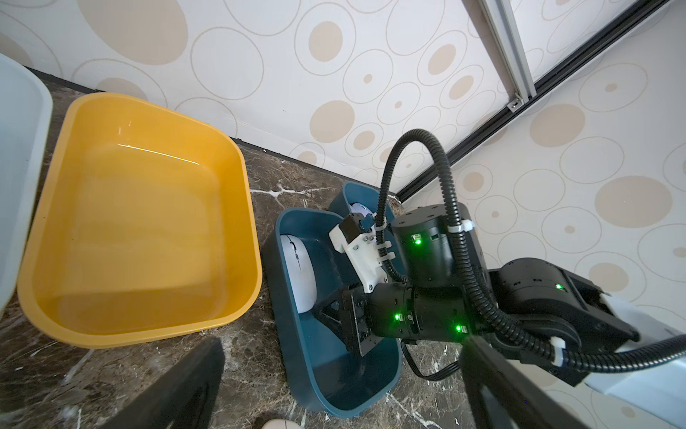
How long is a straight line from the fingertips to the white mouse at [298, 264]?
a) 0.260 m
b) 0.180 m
a

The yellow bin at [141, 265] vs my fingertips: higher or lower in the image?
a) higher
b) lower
a

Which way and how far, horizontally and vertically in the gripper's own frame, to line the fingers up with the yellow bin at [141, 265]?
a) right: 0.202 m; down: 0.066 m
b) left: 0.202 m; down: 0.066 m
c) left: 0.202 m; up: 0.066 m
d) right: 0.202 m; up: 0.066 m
b

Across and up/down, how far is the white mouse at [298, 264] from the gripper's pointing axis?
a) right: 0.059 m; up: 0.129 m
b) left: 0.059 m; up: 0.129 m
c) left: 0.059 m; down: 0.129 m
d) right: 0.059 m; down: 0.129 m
c

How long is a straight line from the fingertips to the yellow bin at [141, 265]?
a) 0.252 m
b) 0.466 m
a

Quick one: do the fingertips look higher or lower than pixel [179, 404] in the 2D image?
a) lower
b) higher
b

